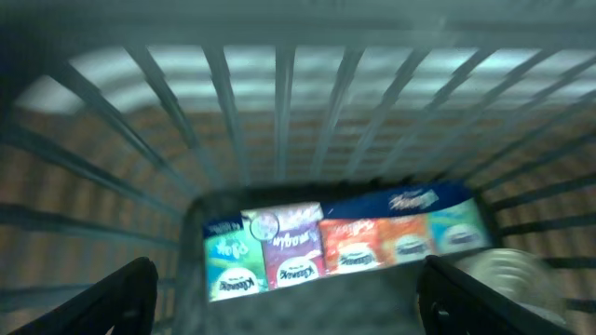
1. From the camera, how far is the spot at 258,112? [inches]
I'd estimate 8.3 in.
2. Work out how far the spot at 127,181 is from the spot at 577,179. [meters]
My estimate is 0.365 m.
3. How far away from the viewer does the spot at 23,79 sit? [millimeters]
Depth: 136 mm.
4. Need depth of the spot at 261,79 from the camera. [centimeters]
Its depth is about 18.0 cm.
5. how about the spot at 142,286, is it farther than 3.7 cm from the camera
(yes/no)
Yes.
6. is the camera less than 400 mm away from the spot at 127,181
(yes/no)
Yes.
